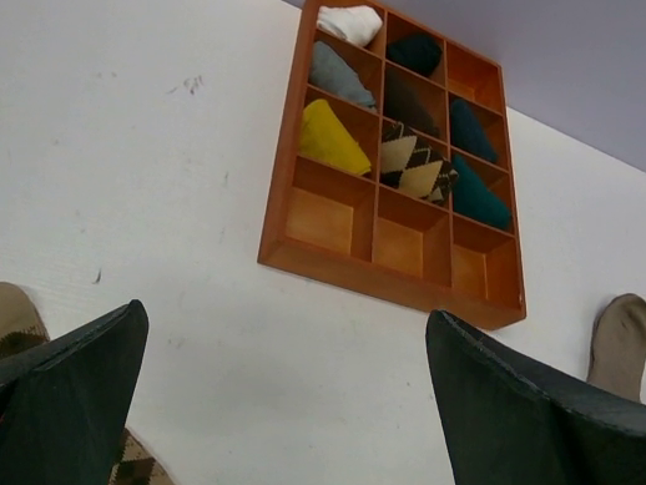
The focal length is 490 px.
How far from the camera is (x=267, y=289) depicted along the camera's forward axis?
0.418m

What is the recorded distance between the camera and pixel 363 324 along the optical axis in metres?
0.445

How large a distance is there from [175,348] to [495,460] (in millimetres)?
307

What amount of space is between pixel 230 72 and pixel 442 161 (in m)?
0.233

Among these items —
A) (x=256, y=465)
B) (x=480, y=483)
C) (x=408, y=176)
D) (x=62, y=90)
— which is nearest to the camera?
(x=480, y=483)

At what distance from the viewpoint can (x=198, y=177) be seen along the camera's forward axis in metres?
0.434

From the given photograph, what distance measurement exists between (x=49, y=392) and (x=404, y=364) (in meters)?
0.388

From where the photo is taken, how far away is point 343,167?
1.528 ft

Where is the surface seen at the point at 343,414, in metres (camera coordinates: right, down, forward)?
(0.017, 0.143, 0.401)

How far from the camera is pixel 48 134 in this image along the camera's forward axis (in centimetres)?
39.0

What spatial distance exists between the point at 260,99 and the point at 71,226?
23.0 cm

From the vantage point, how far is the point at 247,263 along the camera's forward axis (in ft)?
1.378

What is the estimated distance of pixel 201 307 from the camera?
1.267 ft

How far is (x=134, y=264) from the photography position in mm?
377

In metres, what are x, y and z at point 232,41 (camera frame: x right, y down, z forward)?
(-0.096, -0.213, 0.520)

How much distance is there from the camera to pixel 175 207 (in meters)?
0.413

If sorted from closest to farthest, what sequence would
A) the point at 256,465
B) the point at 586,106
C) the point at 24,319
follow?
the point at 24,319, the point at 256,465, the point at 586,106

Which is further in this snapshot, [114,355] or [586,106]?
[586,106]

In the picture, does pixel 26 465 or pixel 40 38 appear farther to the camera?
pixel 40 38

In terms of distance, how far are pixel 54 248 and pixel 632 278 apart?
26.99 inches

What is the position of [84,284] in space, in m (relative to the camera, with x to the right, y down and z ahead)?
(-0.177, 0.031, 0.354)

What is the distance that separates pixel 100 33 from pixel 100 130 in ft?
0.361

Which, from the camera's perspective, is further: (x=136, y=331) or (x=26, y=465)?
(x=136, y=331)
